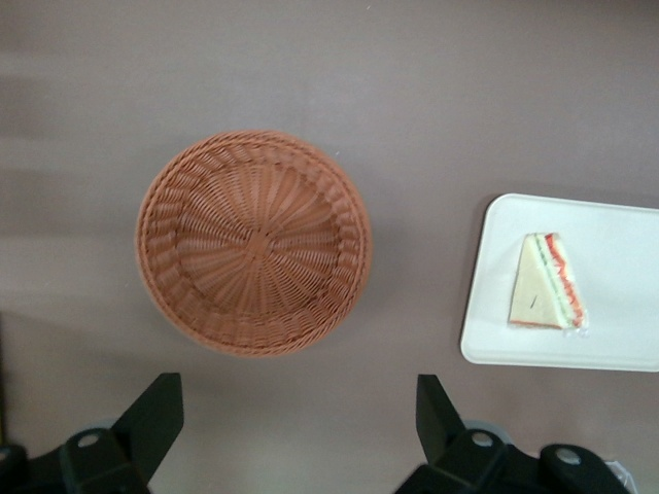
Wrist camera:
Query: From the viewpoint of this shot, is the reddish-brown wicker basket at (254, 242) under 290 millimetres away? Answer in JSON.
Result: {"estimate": false}
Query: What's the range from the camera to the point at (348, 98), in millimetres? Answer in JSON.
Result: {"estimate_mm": 523}
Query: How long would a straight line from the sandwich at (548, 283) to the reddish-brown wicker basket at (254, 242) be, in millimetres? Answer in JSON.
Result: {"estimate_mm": 402}
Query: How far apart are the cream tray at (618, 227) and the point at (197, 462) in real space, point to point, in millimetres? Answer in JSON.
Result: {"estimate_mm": 749}
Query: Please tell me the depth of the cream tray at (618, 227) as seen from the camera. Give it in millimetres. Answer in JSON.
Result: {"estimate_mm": 602}
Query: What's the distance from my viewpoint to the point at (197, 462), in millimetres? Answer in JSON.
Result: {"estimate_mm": 632}
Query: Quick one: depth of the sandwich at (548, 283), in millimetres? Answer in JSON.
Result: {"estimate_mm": 540}
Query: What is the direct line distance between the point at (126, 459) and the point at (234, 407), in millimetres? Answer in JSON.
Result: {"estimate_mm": 556}
